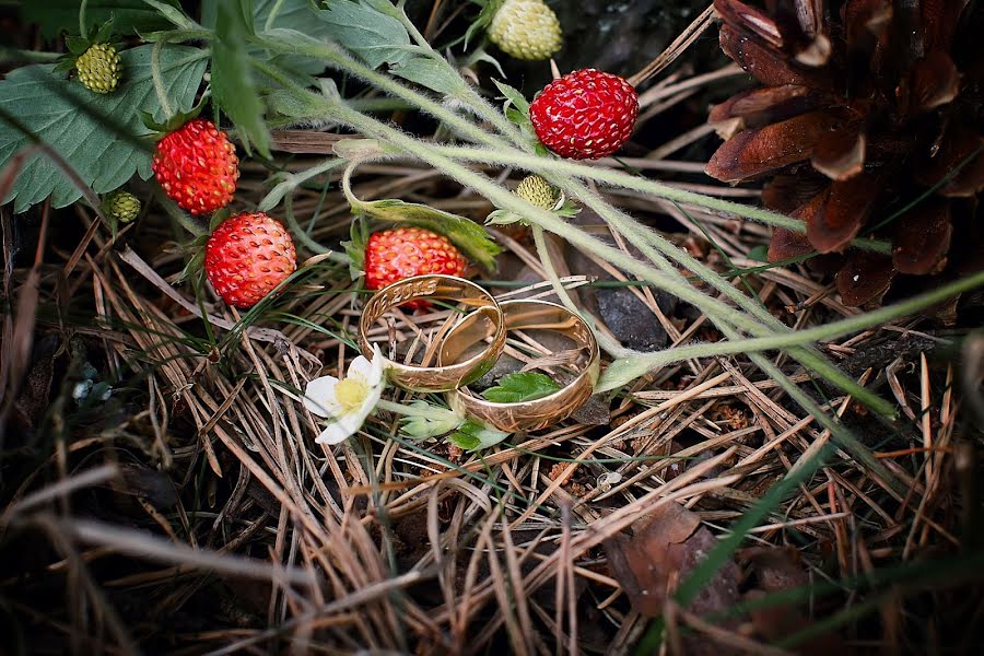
length (the green leaf at (437, 224)): 0.021 m
the gold wedding ring at (535, 407) real width: 0.021 m
the small red strawberry at (585, 114) measured width: 0.012 m
